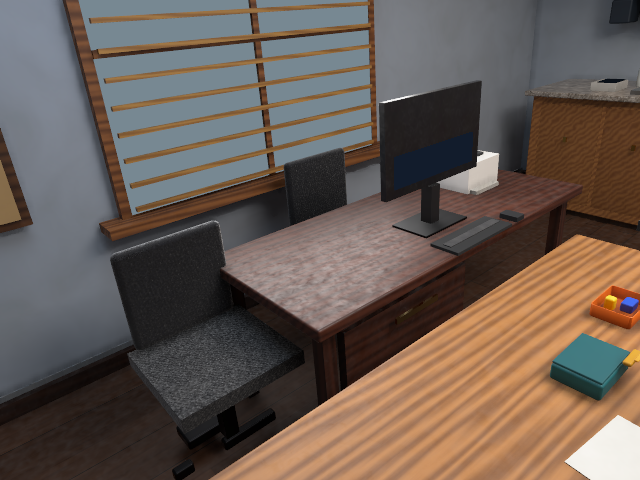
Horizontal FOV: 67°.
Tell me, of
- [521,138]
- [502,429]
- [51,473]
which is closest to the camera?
[502,429]

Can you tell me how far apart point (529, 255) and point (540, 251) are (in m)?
0.111

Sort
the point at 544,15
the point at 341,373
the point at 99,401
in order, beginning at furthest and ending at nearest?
the point at 544,15
the point at 99,401
the point at 341,373

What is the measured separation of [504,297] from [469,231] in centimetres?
49.8

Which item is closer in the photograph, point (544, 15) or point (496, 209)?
point (496, 209)

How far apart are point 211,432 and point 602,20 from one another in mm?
4336

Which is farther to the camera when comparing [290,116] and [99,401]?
[290,116]

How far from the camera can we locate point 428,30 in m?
3.578

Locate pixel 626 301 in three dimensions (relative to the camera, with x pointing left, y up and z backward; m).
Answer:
(-0.967, -0.194, -1.534)

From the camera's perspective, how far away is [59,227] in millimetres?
2317

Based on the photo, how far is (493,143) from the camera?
456.8 centimetres

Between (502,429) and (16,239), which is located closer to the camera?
(502,429)

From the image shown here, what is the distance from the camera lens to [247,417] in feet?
7.407

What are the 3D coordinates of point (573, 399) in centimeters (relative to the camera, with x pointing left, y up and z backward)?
(-63.8, -40.2, -122.4)

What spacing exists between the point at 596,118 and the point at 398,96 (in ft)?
4.982

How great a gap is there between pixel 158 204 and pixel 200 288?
2.403ft

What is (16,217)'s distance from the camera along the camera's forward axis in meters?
2.125

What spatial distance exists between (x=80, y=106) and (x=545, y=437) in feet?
7.336

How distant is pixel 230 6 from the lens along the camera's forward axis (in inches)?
98.32

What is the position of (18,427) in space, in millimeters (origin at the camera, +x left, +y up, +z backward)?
(1431, -890, -2307)

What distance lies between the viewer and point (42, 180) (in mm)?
2215

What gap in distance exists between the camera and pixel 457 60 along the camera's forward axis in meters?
3.889

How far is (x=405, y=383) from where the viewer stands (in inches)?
52.02
